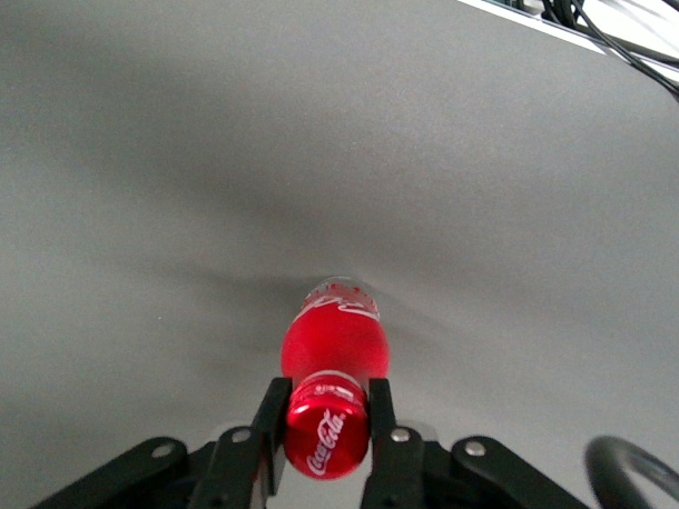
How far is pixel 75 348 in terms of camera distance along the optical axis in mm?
307

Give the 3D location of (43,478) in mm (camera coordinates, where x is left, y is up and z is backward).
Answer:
(214, -163, -314)

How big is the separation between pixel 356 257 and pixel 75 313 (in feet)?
0.665

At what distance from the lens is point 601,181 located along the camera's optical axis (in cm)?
30.6

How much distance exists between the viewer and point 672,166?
12.04 inches

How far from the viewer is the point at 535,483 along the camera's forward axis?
0.288 feet

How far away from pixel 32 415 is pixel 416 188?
0.319 meters

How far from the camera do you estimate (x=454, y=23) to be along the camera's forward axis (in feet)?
0.967

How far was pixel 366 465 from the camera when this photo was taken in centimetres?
31.6

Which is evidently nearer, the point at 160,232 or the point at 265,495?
the point at 265,495

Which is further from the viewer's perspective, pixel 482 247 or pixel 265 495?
pixel 482 247

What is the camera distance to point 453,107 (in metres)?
0.299

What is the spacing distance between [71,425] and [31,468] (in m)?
0.043

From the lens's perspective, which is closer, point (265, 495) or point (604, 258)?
point (265, 495)

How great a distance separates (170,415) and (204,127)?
20.7cm

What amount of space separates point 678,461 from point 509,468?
1.125 ft

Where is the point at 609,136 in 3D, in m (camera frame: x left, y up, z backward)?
(-0.196, 0.086, -0.303)

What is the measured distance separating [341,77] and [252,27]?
6.9cm

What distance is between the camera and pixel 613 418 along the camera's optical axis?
320 millimetres

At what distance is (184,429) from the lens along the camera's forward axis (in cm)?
31.3

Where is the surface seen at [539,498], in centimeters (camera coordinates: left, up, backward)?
(-4.0, -4.9, -8.3)
